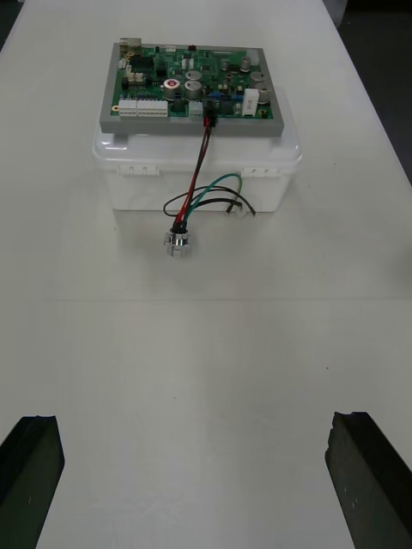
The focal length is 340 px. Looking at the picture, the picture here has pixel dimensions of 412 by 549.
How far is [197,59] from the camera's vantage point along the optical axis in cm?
41.4

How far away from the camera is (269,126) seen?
35.2 centimetres

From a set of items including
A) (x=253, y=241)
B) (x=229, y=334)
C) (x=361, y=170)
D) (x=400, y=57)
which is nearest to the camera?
(x=229, y=334)

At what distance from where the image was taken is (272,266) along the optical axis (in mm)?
451

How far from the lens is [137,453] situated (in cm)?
33.2

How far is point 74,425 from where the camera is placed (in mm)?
340

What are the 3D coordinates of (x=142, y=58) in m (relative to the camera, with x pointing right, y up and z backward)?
(-0.072, 0.252, -0.391)

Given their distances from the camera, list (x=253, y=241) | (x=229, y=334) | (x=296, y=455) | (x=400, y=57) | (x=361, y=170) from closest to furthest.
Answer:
1. (x=296, y=455)
2. (x=229, y=334)
3. (x=253, y=241)
4. (x=361, y=170)
5. (x=400, y=57)

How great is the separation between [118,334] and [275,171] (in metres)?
0.265

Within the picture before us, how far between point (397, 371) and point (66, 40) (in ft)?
2.753

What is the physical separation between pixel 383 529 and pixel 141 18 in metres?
0.944

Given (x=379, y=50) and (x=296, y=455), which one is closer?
(x=296, y=455)

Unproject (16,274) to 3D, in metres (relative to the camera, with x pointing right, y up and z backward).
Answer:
(-0.232, -0.002, -0.416)

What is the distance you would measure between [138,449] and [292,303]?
0.243m

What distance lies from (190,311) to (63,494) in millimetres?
221

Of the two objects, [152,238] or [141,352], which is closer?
[141,352]

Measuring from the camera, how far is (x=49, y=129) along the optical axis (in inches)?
21.67

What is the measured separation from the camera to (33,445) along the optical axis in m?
0.090

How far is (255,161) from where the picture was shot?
1.269 feet

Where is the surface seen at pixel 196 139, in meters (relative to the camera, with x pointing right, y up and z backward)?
(-0.008, 0.146, -0.365)

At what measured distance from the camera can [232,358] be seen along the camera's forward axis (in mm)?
386

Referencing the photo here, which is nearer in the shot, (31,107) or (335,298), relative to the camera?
(335,298)

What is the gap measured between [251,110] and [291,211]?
0.617 ft
